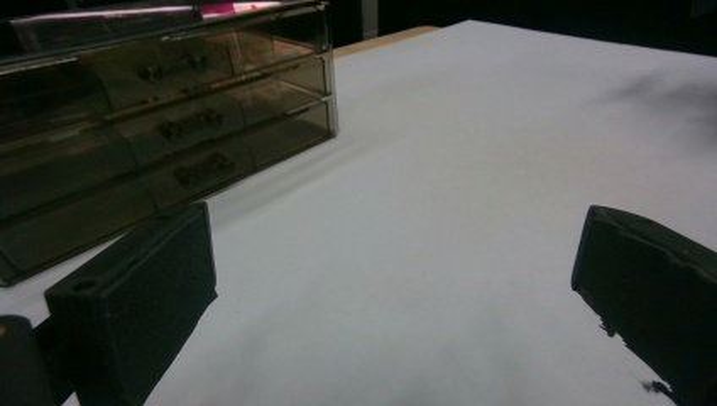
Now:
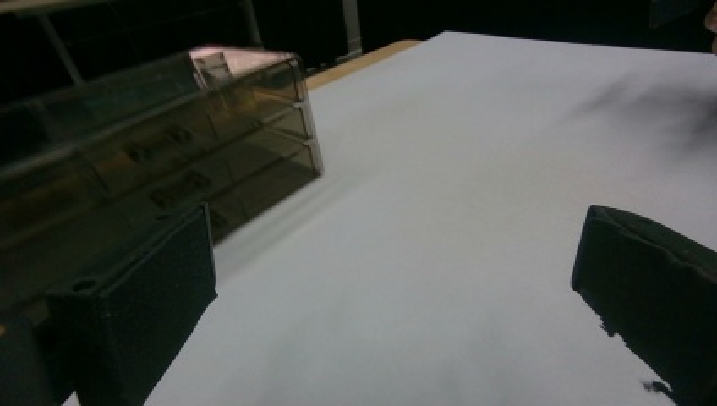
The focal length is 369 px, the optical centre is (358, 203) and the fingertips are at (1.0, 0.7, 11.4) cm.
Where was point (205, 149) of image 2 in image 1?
[219, 84]
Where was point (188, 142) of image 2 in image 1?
[204, 70]
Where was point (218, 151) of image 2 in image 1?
[234, 88]
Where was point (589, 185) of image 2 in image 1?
[604, 170]
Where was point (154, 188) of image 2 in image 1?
[162, 116]
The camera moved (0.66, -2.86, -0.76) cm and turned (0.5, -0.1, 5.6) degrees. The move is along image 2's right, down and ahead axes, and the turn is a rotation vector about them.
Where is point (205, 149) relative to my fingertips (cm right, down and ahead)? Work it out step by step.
Same point in image 1: (219, 84)
Lens distortion: small
Corrected for the turn = (219, 84) rotated by (-0.5, 0.1, -5.6) degrees = (209, 102)
Disparity in y = 102 - 149 = -47 px
Pixels from centre = 102 - 203 = -101 px
Depth = (focal length × move down - pixels from centre × move ahead) / disparity = (369 × (-2.86) - (-101) × (-0.76)) / (-47) = (-1055.34 - 76.76) / (-47) = -1132.1 / (-47) = 24.1 cm
Right of the camera = (x - centre x) × depth / focal length = (205 - 358) × 24.1 / 369 = -10.0 cm
Down from the camera = (y - centre y) × depth / focal length = (149 - 203) × 24.1 / 369 = -3.5 cm
From the fingertips = (right, down, depth) - fingertips = (-10.0, -3.5, 24.1) - (1.0, 0.7, 11.4) = (-11.0, -4.2, 12.7) cm
If I closed now, would that point be between the fingertips? no
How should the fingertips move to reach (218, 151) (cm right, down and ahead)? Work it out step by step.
Same point in image 1: (234, 88)
Lens distortion: small
Corrected for the turn = (234, 88) rotated by (-0.5, 0.1, -5.6) degrees = (225, 104)
Disparity in y = 104 - 151 = -47 px
Pixels from centre = 104 - 203 = -99 px
Depth = (focal length × move down - pixels from centre × move ahead) / disparity = (369 × (-2.86) - (-99) × (-0.76)) / (-47) = (-1055.34 - 75.24) / (-47) = -1130.58 / (-47) = 24.1 cm
Right of the camera = (x - centre x) × depth / focal length = (218 - 358) × 24.1 / 369 = -9.1 cm
Down from the camera = (y - centre y) × depth / focal length = (151 - 203) × 24.1 / 369 = -3.4 cm
From the fingertips = (right, down, depth) - fingertips = (-9.1, -3.4, 24.1) - (1.0, 0.7, 11.4) = (-10.1, -4.1, 12.7) cm
If I closed now, would that point be between the fingertips? no
